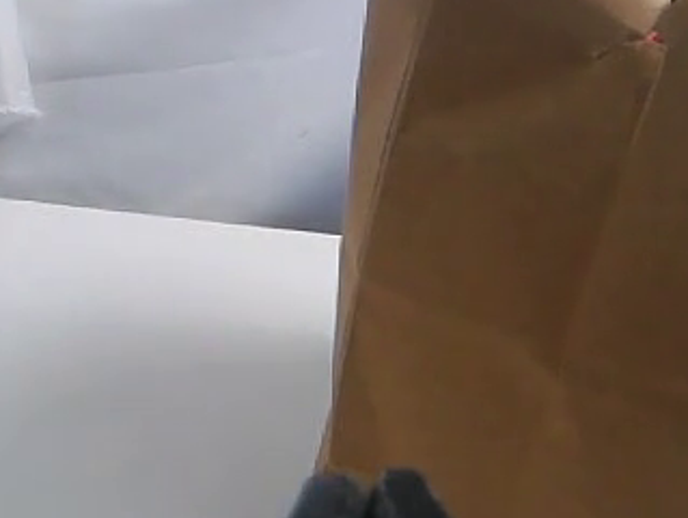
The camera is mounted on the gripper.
Measured in 3D, the distance from the brown paper bag at pixel column 645, row 273 to the spot at column 594, row 180 is 3 cm.
Seen from the camera, the spot at column 497, row 85 lies at a depth of 30 cm.
The z-distance from the camera to the brown paper bag at pixel column 645, row 273 is 30 cm.
The spot at column 542, row 318 has a depth from the camera of 32 cm.
The spot at column 287, row 22 is at a depth of 80 cm.
The distance from the camera to the spot at column 428, row 59 is 31 cm.
In camera coordinates, the spot at column 594, row 180 has a depth of 30 cm.
